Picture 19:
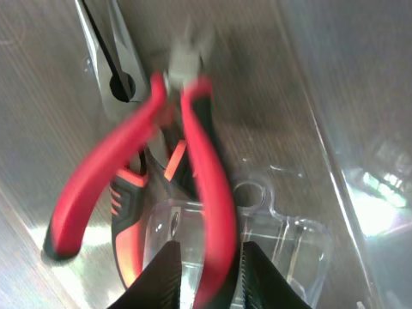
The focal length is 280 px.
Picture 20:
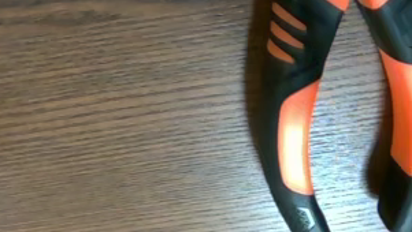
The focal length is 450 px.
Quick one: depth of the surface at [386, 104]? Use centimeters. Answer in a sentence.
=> That's 13.7 centimeters.
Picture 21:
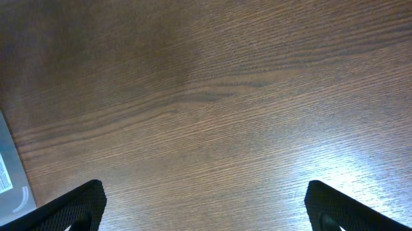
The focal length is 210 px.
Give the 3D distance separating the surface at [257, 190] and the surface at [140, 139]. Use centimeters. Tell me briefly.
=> roughly 14.3 centimeters
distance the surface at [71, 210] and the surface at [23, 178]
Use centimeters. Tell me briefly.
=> Estimated: 26.4 centimeters.
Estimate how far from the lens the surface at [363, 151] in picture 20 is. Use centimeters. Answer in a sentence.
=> That's 14.6 centimeters.
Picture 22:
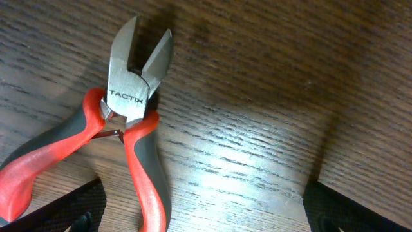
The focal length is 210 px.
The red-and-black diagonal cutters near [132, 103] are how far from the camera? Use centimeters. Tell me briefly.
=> Roughly 6.5 centimeters.
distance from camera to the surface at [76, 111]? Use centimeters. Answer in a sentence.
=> It's about 7.2 centimeters away.
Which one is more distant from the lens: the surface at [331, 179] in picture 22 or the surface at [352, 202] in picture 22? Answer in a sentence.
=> That's the surface at [331, 179] in picture 22.
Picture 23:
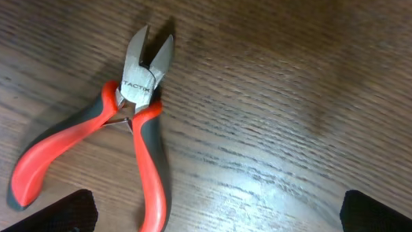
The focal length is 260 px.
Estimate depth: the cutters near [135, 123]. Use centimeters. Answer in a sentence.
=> The depth is 10.3 centimeters.
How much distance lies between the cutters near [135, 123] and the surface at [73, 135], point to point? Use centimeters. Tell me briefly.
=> About 2.8 centimeters.
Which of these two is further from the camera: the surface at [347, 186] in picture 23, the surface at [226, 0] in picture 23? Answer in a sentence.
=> My answer is the surface at [347, 186] in picture 23.
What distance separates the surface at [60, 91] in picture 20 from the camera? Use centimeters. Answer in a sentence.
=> It's about 12.8 centimeters away.
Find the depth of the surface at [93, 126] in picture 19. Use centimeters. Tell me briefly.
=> 13.4 centimeters.
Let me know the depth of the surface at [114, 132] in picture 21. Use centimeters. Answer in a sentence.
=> Its depth is about 24.2 centimeters.
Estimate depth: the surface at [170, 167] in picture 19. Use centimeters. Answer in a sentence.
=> The surface at [170, 167] in picture 19 sits about 11.9 centimeters away.
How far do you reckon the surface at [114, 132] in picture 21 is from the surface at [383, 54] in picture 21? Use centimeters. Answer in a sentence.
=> I'd say 29.1 centimeters.
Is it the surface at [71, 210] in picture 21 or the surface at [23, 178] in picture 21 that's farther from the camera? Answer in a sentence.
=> The surface at [23, 178] in picture 21, it's more distant.
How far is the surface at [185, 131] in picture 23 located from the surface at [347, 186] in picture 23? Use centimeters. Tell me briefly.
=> roughly 8.4 centimeters
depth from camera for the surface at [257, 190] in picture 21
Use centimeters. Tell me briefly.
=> About 22.8 centimeters.
